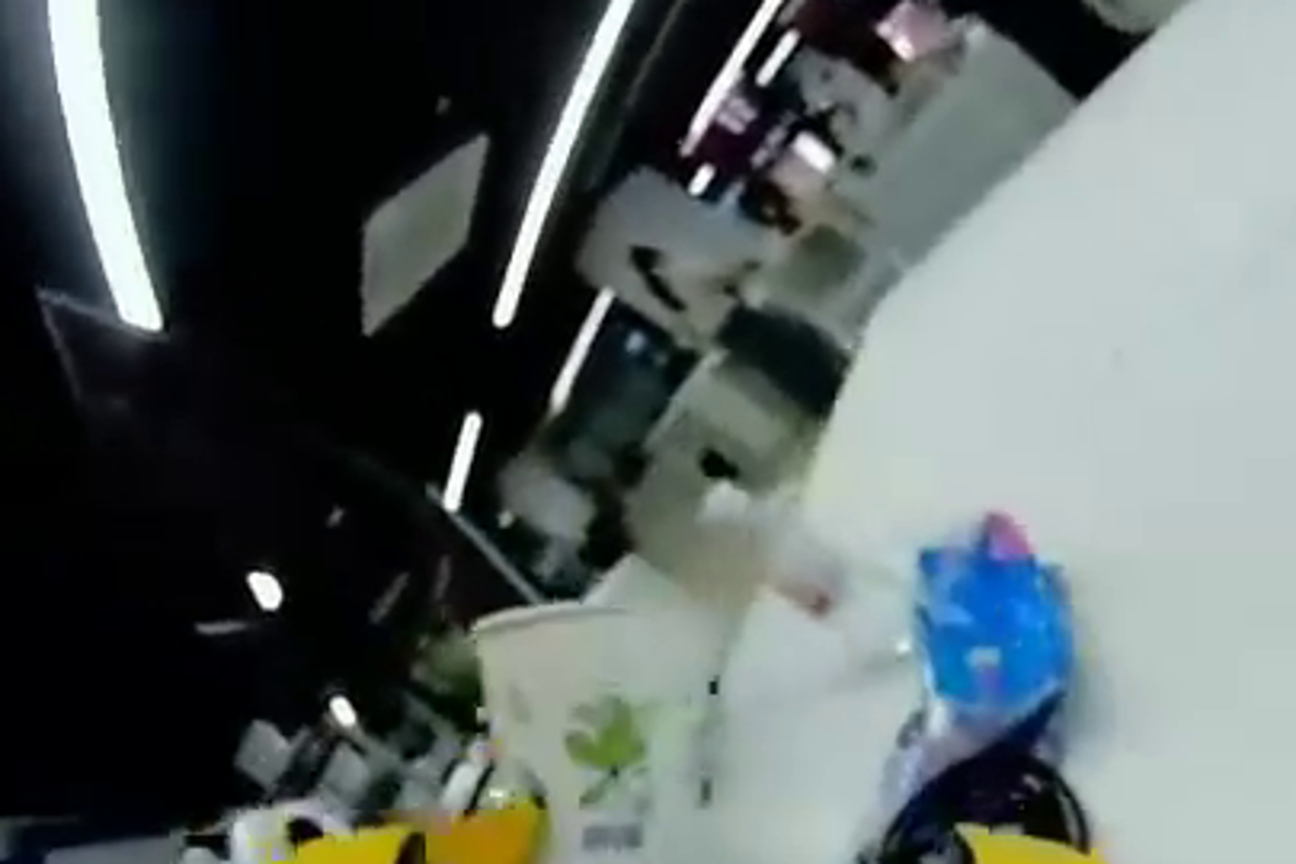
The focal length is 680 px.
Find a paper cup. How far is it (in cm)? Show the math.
Pixel: (600, 699)
Edge pixels: (508, 764), (691, 734)
Size in the image = √((691 − 508)² + (764 − 734)²) = 185 px
Physical size ≈ 5.3 cm
Depth = focal length × physical size ÷ size in the image = 680 × 5.3 ÷ 185 = 19.5 cm
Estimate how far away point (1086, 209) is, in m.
0.548
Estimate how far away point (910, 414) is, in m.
0.728
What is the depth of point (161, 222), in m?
1.890
